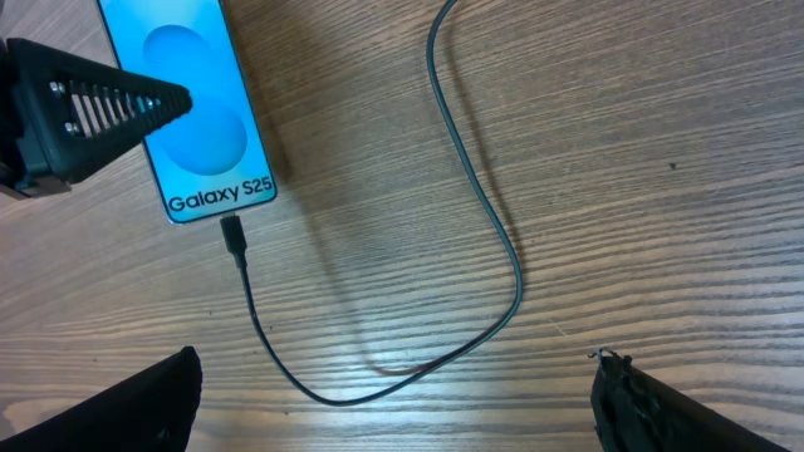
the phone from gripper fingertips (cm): 25.6
